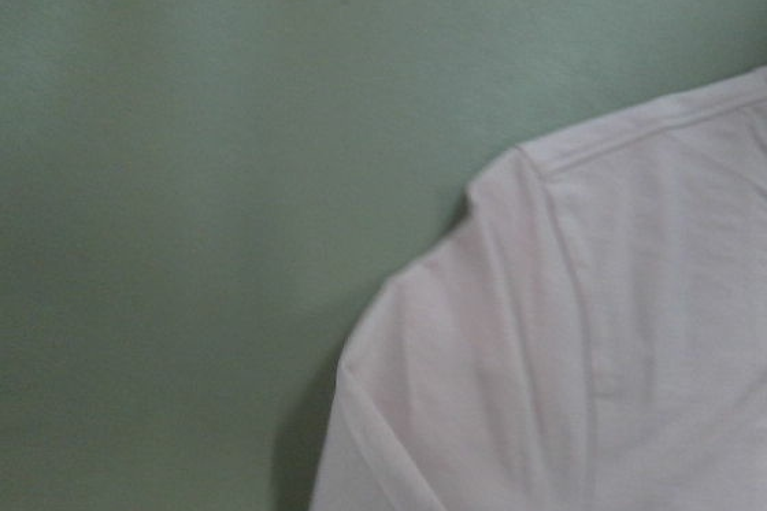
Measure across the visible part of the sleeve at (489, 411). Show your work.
Actual size: about 9.2 cm
Edge pixels: (338, 379), (580, 431)
Apparent size = sqrt((580 - 338)^2 + (431 - 379)^2) = 248 px
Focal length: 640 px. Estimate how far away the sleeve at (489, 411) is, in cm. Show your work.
Depth = focal length * actual size / apparent size = 640 * 9.2 / 248 = 23.7 cm
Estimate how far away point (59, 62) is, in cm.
21.0
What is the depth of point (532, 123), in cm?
25.4
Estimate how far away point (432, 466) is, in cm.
22.0
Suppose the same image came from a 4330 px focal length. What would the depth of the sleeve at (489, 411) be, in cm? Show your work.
Depth = focal length * actual size / apparent size = 4330 * 9.2 / 248 = 160.6 cm
